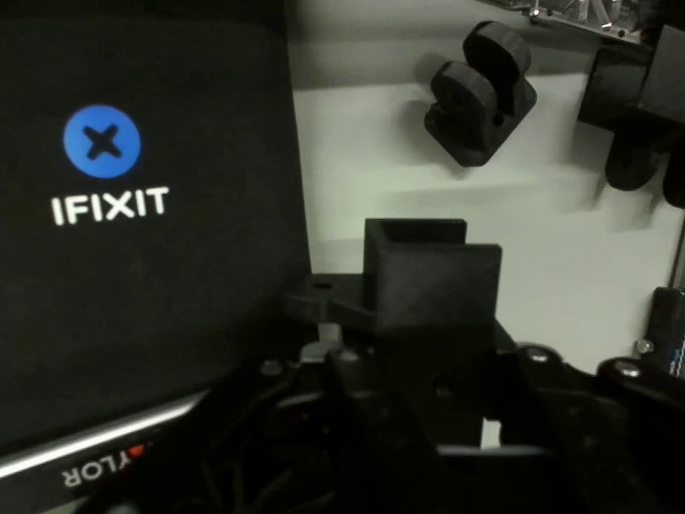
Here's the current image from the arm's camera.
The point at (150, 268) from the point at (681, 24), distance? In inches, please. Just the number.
9.1

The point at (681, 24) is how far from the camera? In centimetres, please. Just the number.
22.2

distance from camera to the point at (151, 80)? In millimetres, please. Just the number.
153

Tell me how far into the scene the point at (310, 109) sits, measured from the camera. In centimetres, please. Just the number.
19.9

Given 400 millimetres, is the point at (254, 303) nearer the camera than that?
Yes.

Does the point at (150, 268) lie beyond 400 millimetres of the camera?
No.

